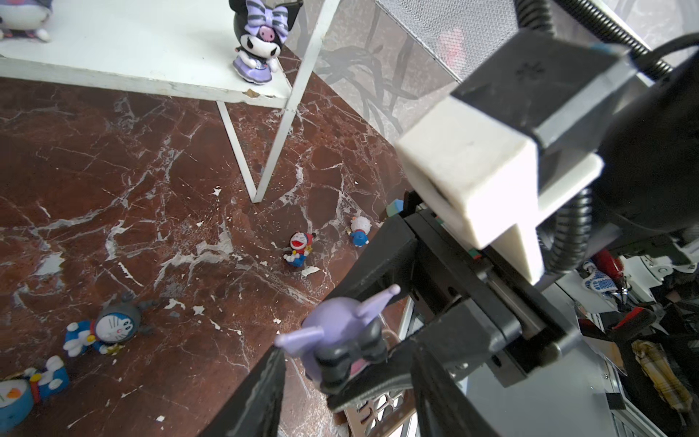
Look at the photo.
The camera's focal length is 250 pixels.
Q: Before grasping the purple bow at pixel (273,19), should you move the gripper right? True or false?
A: False
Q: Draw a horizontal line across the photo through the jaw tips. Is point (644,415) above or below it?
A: Below
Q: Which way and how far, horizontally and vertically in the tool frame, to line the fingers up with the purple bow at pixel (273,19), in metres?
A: 0.051 to the left, 0.128 up
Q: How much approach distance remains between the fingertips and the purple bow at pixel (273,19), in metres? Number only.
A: 0.156
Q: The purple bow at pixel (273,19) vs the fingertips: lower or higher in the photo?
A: Higher
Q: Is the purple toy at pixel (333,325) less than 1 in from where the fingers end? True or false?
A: True
